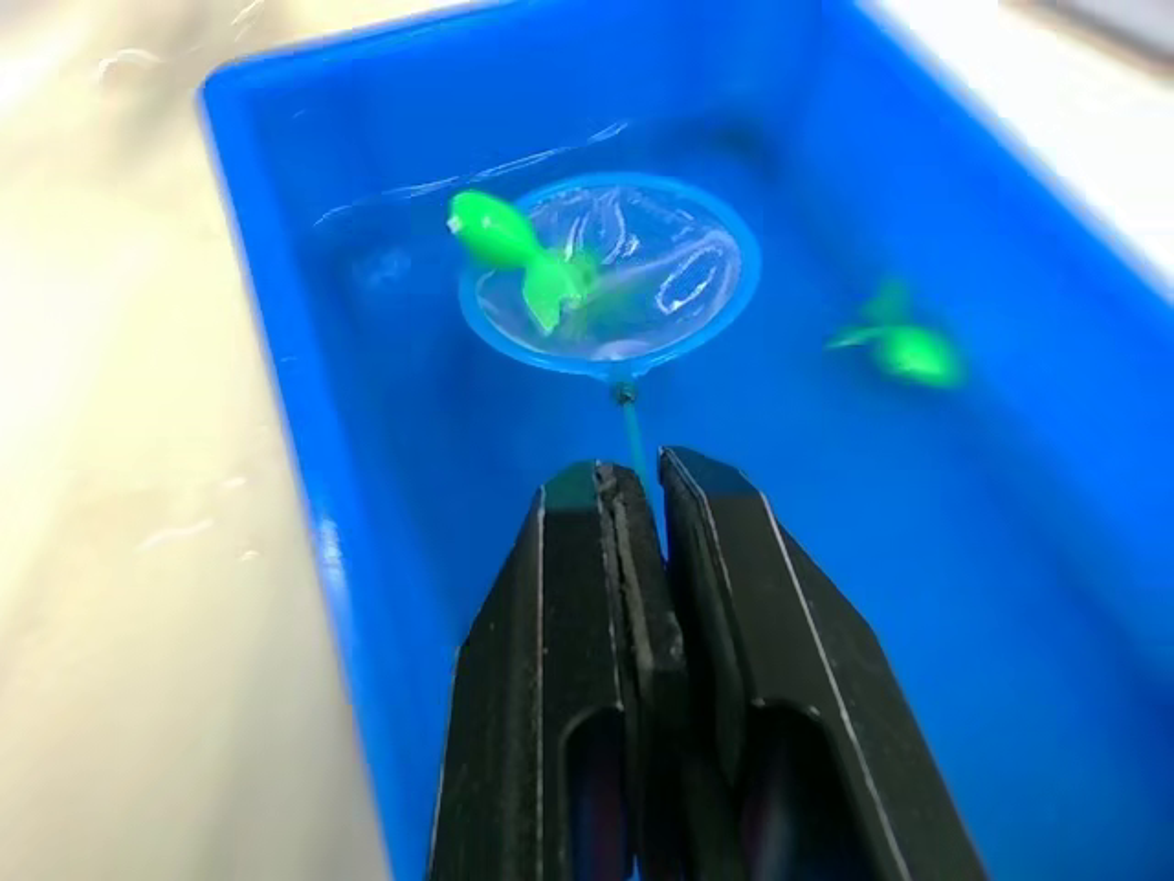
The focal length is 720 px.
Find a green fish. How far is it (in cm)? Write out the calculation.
Position in the image: (910, 353)
Opposite edges: (862, 313), (936, 387)
Size in pixels = sqrt((936 - 862)**2 + (387 - 313)**2) = 105 px
Real size ~ 3.0 cm
Distance from the camera = focal length * real size / size in pixels = 720 * 3.0 / 105 = 20.6 cm
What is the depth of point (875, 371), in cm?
20.2
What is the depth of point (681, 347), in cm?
17.4
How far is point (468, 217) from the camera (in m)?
0.182
